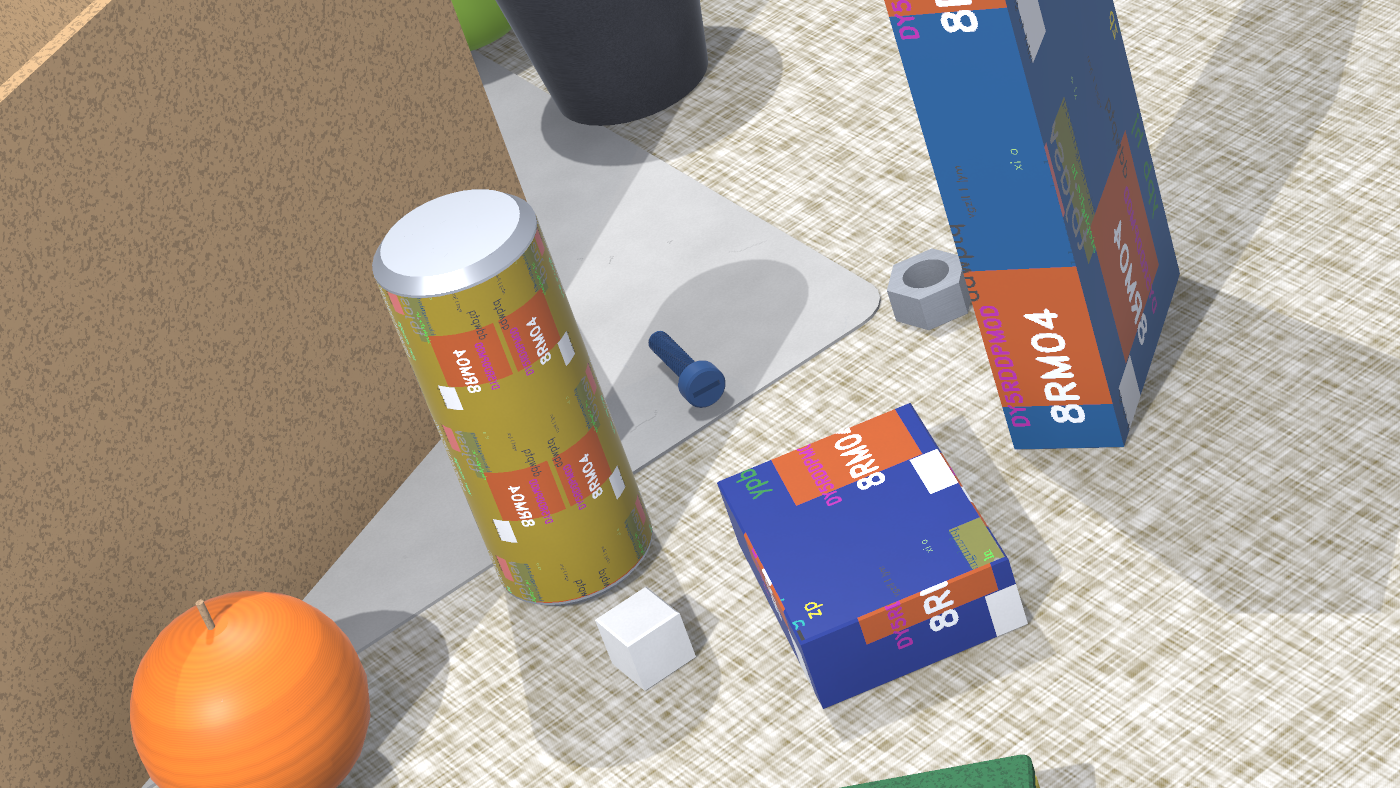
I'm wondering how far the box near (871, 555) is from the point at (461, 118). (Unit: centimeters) 24.9
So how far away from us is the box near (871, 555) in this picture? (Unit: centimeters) 103.4
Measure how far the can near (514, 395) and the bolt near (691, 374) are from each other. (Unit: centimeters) 12.4
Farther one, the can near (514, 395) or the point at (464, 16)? point at (464, 16)
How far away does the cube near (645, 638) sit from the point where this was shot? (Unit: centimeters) 104.9
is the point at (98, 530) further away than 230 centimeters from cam no
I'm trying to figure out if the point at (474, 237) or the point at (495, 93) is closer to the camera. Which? point at (474, 237)
